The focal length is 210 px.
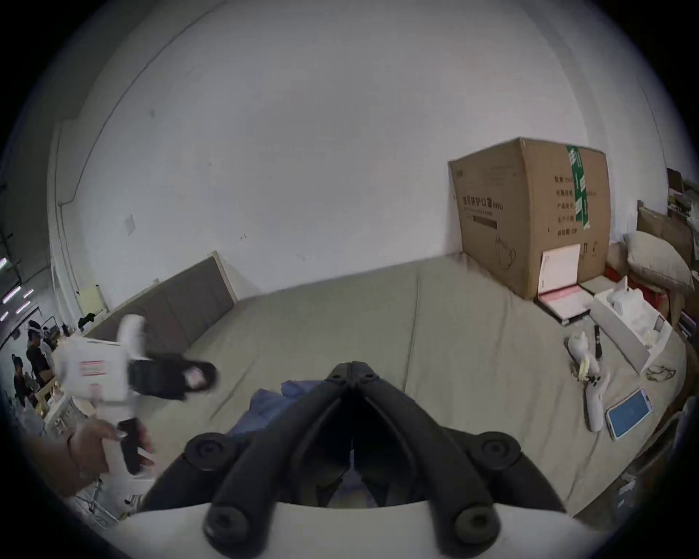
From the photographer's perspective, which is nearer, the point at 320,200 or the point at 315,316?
the point at 315,316

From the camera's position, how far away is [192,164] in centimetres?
99.3

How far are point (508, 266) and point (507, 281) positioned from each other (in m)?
0.058

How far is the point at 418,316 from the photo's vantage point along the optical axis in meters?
0.628

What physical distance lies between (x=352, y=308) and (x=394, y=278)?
0.917 ft

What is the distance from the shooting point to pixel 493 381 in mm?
328

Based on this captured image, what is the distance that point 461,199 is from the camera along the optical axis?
89.9 cm

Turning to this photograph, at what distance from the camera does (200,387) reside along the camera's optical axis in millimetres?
178

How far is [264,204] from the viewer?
3.538 ft

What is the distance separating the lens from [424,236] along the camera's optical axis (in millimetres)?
1063

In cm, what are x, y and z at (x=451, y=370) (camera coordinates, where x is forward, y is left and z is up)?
(40.0, -23.1, -20.3)

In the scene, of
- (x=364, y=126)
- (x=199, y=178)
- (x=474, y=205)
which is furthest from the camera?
(x=199, y=178)

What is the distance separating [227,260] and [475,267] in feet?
4.761

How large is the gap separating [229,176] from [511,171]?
138.1cm

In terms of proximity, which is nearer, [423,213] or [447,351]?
[447,351]

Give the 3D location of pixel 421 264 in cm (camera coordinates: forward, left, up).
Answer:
(103.5, -37.3, 8.0)

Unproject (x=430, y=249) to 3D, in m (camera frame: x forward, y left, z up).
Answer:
(1.086, -0.453, 0.169)

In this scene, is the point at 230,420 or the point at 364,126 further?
the point at 364,126

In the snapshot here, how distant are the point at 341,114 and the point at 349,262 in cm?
82.5

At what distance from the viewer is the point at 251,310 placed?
42.25 inches

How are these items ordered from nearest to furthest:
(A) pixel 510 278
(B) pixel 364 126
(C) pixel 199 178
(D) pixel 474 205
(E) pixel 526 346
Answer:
(E) pixel 526 346
(A) pixel 510 278
(D) pixel 474 205
(B) pixel 364 126
(C) pixel 199 178

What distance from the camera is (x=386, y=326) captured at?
0.630 m

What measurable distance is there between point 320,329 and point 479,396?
0.538 meters
